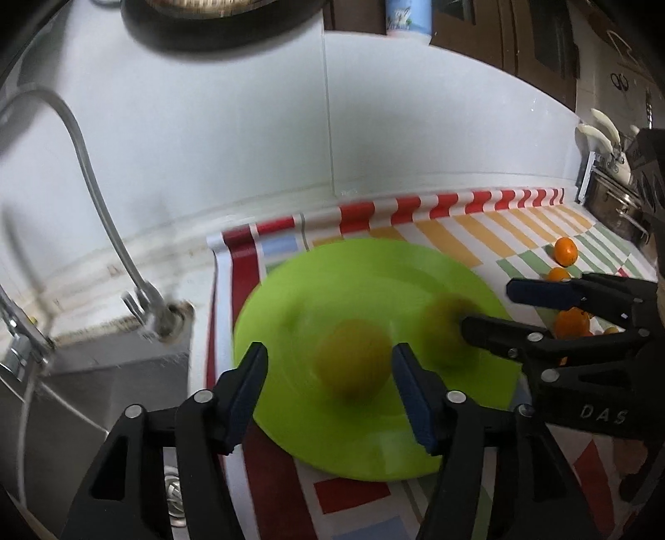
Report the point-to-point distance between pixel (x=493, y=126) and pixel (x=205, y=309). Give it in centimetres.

The direct distance between pixel (x=493, y=126) and pixel (x=205, y=309) works out to 47 cm.

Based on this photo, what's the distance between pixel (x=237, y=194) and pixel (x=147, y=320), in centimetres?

Pixel (x=147, y=320) lies at a distance from pixel (x=237, y=194) of about 17 cm.

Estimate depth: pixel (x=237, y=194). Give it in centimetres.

Along the camera's viewing axis, pixel (x=237, y=194) is 26 cm out.

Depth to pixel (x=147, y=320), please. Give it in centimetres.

Pixel (x=147, y=320) has a depth from the camera of 19 cm.

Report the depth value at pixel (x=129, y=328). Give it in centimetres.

Pixel (x=129, y=328) has a depth from the camera of 23 cm.

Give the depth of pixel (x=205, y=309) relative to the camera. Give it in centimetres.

The camera is separated from pixel (x=205, y=309) by 23 cm.

